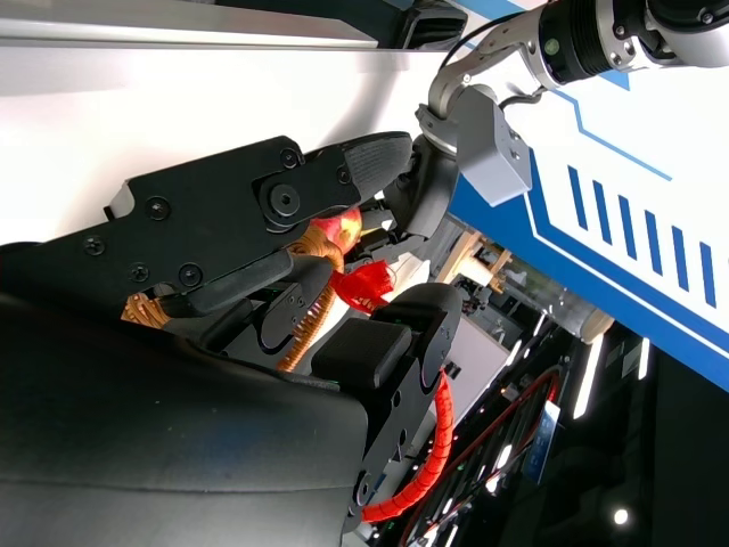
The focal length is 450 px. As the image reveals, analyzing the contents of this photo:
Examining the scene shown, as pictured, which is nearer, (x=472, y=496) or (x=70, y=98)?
(x=70, y=98)

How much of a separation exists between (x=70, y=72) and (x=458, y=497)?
16.939 ft

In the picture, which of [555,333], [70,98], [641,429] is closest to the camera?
[70,98]

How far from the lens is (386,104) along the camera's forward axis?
47.2 cm

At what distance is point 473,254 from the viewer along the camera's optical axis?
1.496 m

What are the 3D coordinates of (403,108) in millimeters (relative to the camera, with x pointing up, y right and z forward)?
(195, 42, 520)

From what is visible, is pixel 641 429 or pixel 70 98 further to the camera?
pixel 641 429

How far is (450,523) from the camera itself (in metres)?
4.500

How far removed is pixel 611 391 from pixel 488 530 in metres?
1.747

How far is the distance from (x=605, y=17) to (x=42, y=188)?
36.0 centimetres

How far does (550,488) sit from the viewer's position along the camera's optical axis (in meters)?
3.860

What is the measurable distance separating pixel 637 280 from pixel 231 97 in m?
1.108

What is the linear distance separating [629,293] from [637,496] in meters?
2.692

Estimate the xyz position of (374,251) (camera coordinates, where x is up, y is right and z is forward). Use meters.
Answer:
(0.024, 0.006, 0.428)

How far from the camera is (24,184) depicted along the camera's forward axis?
0.197 meters

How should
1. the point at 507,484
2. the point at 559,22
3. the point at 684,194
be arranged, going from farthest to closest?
the point at 507,484 > the point at 684,194 > the point at 559,22

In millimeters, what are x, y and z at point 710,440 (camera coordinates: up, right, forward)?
(-1059, 2215, 2871)

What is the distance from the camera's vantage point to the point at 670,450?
121.19 inches

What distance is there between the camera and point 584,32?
1.053 ft

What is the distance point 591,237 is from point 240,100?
104.0 cm

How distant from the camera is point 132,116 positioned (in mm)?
224

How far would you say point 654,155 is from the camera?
0.936 metres

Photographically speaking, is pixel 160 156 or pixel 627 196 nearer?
pixel 160 156
